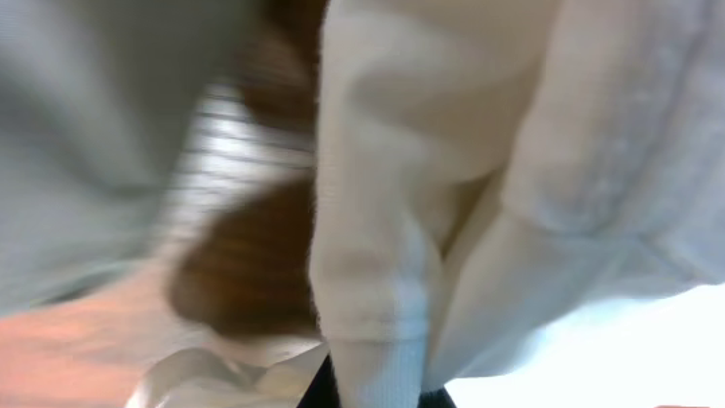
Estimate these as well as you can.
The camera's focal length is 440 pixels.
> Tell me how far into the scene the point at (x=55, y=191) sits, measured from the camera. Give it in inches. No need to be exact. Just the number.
5
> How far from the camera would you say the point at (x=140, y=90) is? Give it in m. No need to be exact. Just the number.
0.12
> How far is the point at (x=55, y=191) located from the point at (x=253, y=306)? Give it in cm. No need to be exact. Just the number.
7
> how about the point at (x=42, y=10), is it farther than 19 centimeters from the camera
nope
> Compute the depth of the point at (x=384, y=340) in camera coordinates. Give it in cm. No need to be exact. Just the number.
7
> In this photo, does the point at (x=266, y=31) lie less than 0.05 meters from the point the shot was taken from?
nope
